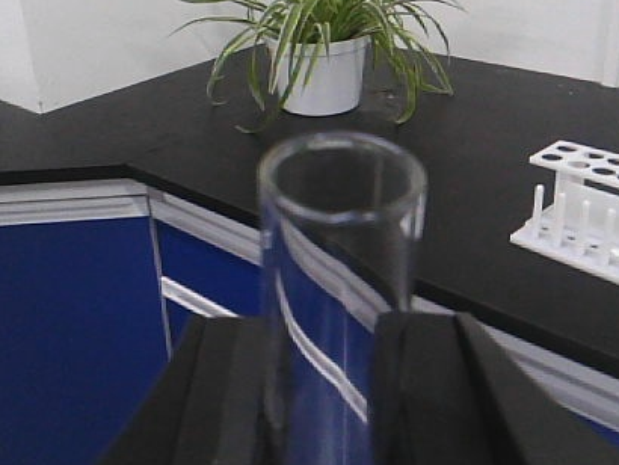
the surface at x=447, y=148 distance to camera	109.3 cm.
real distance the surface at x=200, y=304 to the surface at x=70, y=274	22.1 cm.
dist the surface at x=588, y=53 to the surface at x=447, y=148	42.1 cm.
